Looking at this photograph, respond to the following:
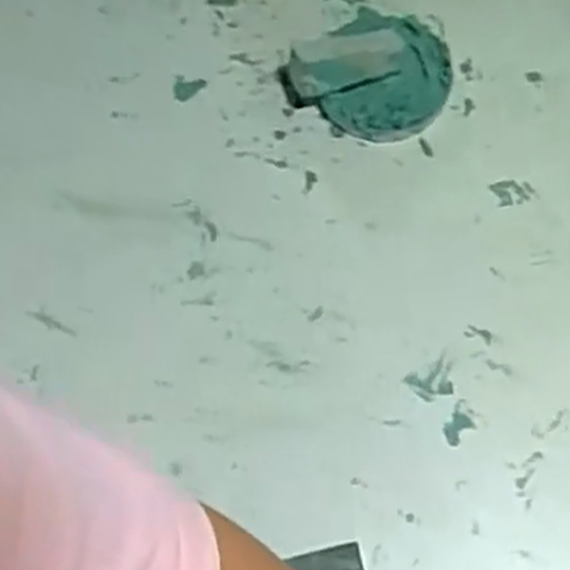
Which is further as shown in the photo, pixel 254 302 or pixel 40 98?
pixel 40 98

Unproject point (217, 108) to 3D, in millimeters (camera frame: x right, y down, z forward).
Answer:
(-42, -110, 599)

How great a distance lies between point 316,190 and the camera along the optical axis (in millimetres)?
572

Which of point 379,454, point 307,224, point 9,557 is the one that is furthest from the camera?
point 307,224

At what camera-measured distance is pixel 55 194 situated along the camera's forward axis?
0.57 m

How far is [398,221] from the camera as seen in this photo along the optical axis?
1.836 ft

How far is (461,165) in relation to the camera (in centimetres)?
57.3

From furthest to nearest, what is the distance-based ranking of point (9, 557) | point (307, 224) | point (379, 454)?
point (307, 224)
point (379, 454)
point (9, 557)

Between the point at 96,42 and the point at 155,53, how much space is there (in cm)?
4.0

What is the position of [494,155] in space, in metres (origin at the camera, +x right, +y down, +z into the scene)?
(0.126, -0.077, 0.572)

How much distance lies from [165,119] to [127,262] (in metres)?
0.10

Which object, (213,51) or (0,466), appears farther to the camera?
(213,51)

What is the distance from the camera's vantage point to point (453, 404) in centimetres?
51.7

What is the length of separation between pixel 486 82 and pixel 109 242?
0.25 metres

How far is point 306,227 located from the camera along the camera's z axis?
0.56 m

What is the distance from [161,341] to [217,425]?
59mm

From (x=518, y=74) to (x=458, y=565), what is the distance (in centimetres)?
29.8

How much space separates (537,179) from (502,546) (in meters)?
0.21

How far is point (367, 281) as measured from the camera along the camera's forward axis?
1.797ft

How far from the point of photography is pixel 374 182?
0.57m

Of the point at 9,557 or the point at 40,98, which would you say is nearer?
the point at 9,557

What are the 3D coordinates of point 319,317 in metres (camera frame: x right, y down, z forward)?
(0.019, 0.018, 0.542)

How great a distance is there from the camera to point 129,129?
0.60 meters
